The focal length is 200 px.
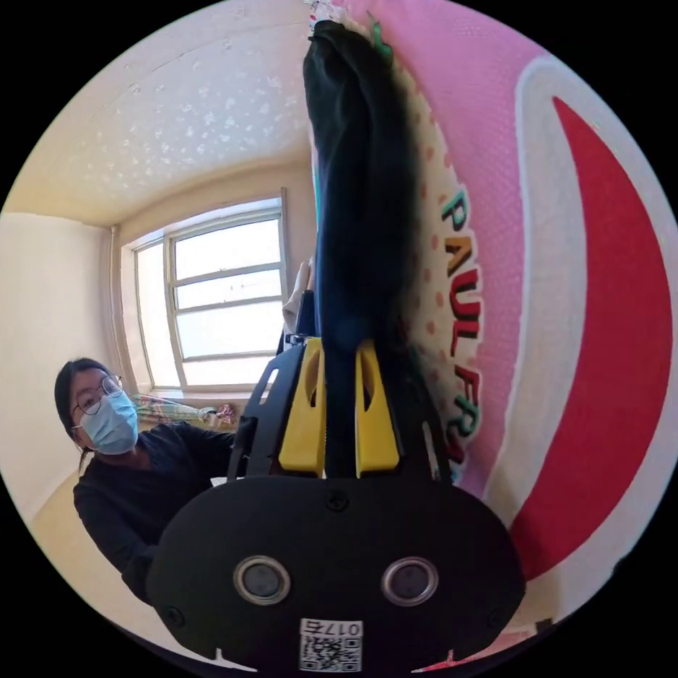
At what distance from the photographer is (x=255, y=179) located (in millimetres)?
1446

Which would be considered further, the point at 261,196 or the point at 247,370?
the point at 247,370

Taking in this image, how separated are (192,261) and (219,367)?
48.14 inches

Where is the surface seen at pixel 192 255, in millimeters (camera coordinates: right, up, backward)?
(-1612, 936, -1781)

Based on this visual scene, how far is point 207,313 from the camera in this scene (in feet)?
6.26

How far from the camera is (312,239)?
1617 mm

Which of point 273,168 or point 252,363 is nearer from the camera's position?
point 273,168

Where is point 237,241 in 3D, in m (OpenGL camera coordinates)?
(-1.044, 1.010, -1.799)

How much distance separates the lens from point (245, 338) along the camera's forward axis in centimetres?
200.2

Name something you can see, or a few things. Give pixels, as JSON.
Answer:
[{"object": "window", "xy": [222, 302]}, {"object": "black pants", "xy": [358, 194]}]

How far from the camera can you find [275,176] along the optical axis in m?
1.45

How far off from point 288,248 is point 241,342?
1.08 meters

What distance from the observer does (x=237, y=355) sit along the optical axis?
2018 mm

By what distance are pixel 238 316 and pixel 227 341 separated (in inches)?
12.04

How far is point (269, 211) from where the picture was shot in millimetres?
1719

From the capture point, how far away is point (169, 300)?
177.3 centimetres

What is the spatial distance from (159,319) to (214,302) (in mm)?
816
